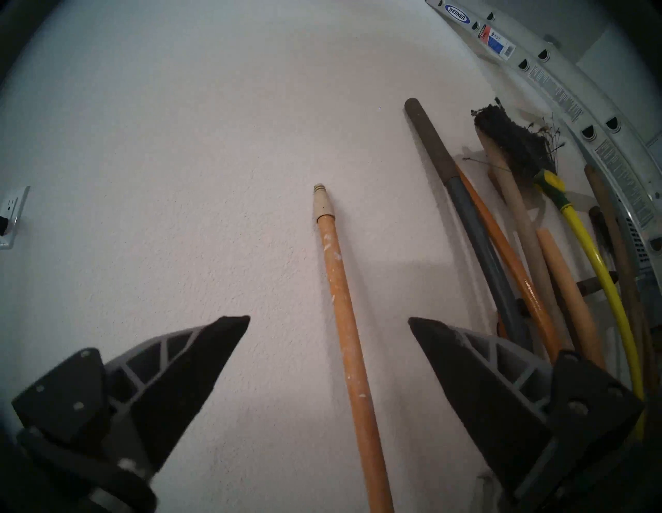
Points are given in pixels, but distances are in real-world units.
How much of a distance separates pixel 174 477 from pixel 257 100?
1.979ft

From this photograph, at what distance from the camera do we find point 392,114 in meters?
0.53

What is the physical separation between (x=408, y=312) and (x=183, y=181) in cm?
39.8

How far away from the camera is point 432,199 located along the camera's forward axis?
1.545 feet

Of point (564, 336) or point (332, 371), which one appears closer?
point (332, 371)

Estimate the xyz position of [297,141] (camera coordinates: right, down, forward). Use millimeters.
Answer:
(-56, -203, 439)

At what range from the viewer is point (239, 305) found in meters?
0.33

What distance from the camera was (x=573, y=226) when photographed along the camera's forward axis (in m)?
0.41

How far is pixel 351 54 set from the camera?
0.58m

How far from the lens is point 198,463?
24.8cm

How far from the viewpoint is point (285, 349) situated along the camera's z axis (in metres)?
0.32

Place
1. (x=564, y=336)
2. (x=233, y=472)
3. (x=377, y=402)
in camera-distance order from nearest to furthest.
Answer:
1. (x=233, y=472)
2. (x=377, y=402)
3. (x=564, y=336)

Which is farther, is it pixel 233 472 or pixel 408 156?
pixel 408 156

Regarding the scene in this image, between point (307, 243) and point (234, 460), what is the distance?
0.978ft

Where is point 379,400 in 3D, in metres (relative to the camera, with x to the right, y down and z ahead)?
(0.069, 0.197, 0.325)

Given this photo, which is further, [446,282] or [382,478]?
[446,282]

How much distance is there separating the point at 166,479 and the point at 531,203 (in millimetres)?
859

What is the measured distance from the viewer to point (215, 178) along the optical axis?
0.38 meters

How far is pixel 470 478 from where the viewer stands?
309 millimetres

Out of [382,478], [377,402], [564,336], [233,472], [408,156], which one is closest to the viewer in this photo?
[382,478]

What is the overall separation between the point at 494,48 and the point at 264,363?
1.09 m

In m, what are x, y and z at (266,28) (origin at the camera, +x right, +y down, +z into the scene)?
(-0.161, -0.579, 0.550)

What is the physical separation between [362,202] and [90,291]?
42.3 cm
